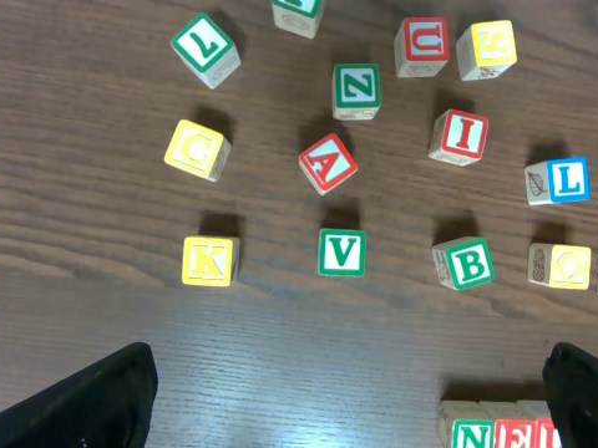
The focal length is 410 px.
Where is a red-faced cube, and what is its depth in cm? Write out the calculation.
Location: (328, 166)
Endpoints: (313, 144), (341, 183)
Apparent size = √((341 - 313)² + (183 - 144)²) = 48 px
Real size ≈ 3.1 cm
Depth = focal length · real size / apparent size = 410 · 3.1 / 48 = 26.5 cm
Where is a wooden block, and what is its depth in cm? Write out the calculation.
Location: (486, 42)
Endpoints: (458, 54), (514, 46)
Apparent size = √((514 - 458)² + (54 - 46)²) = 57 px
Real size ≈ 3.8 cm
Depth = focal length · real size / apparent size = 410 · 3.8 / 57 = 27.3 cm
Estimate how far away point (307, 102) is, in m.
0.29
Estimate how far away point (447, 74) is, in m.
0.30
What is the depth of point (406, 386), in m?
0.30
